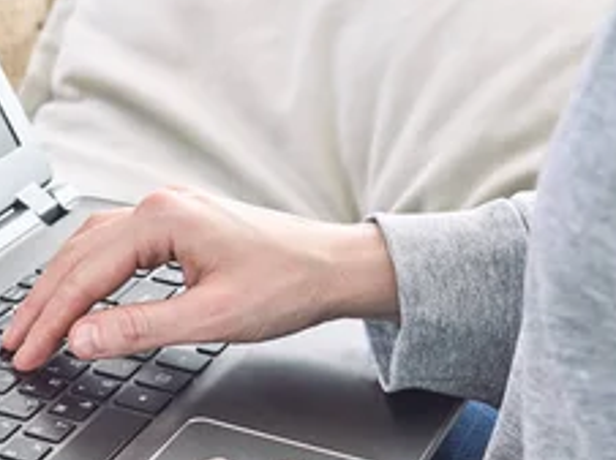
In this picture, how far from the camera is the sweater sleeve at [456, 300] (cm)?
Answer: 106.1 centimeters
